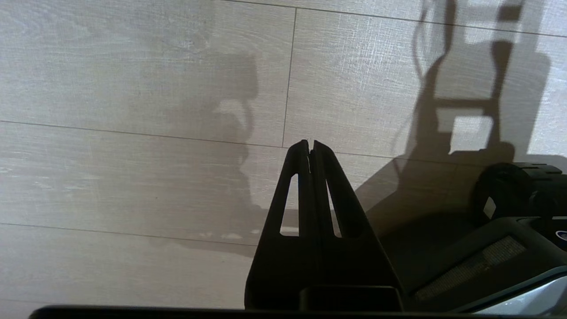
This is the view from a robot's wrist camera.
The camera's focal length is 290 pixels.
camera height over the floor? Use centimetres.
Around 42.0 cm.
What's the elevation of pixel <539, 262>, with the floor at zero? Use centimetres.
Around 22.8 cm.
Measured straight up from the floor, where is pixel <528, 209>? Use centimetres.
Around 12.3 cm.
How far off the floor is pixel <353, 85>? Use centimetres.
Around 0.0 cm.
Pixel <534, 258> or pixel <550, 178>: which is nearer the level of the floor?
Pixel <550, 178>.
